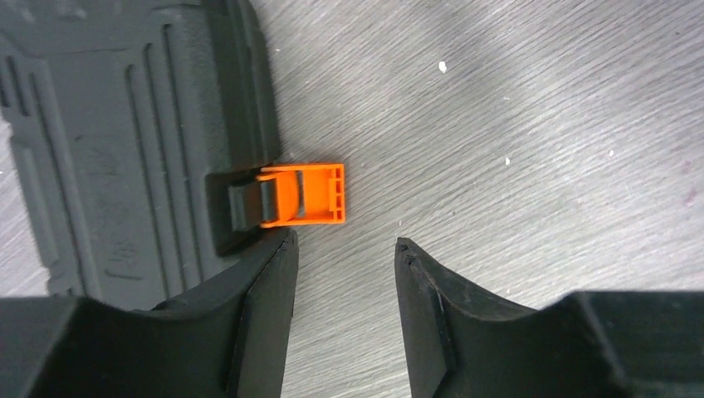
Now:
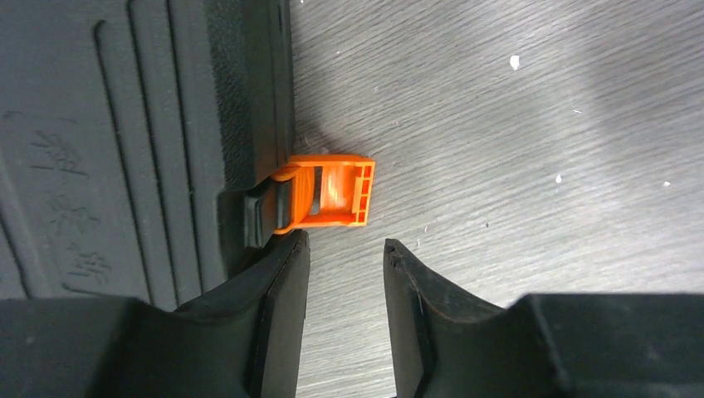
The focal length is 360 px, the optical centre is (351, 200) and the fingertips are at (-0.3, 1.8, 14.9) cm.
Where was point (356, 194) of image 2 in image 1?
[331, 194]
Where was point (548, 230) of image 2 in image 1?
[512, 212]
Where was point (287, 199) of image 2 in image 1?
[271, 196]
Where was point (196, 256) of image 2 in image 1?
[193, 234]
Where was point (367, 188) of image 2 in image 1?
[340, 188]
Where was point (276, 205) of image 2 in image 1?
[260, 199]
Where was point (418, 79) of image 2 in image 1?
[369, 92]
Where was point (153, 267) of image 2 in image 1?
[164, 247]
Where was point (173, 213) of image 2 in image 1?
[176, 199]
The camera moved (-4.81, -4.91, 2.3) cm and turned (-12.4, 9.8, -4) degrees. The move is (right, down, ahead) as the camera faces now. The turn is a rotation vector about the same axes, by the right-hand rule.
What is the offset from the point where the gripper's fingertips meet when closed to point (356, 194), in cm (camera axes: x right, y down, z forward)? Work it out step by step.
In image 1: (331, 194)
Lens distortion: small
Corrected for the turn = (331, 194) rotated by (12.4, -9.8, 4) degrees = (270, 110)
Parallax in x = 270 − 356 = -86 px
Pixels from centre = 270 − 351 = -81 px
Depth = (focal length × move right − pixels from centre × move ahead) / parallax = (360 × (-4.81) − (-81) × 2.3) / (-86) = (-1731.6 − (-186.3)) / (-86) = -1545.3 / (-86) = 18.0 cm
Right of the camera = (x − centre x) × depth / focal length = (356 − 351) × 18.0 / 360 = 0.2 cm
Down from the camera = (y − centre y) × depth / focal length = (194 − 200) × 18.0 / 360 = -0.3 cm
From the fingertips = (right, down, depth) − fingertips = (0.2, -0.3, 18.0) − (-0.3, 1.8, 14.9) = (0.5, -2.1, 3.1) cm
Would closing now pinch that exact spot? no
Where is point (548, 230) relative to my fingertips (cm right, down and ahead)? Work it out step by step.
In image 1: (512, 212)
Lens distortion: small
Corrected for the turn = (512, 212) rotated by (12.4, -9.8, 4) degrees = (446, 144)
Parallax in x = 446 − 548 = -102 px
Pixels from centre = 446 − 351 = 95 px
Depth = (focal length × move right − pixels from centre × move ahead) / parallax = (360 × (-4.81) − 95 × 2.3) / (-102) = (-1731.6 − 218.5) / (-102) = -1950.1 / (-102) = 19.1 cm
Right of the camera = (x − centre x) × depth / focal length = (548 − 351) × 19.1 / 360 = 10.5 cm
Down from the camera = (y − centre y) × depth / focal length = (230 − 200) × 19.1 / 360 = 1.6 cm
From the fingertips = (right, down, depth) − fingertips = (10.5, 1.6, 19.1) − (-0.3, 1.8, 14.9) = (10.8, -0.2, 4.2) cm
Would closing now pinch that exact spot? no
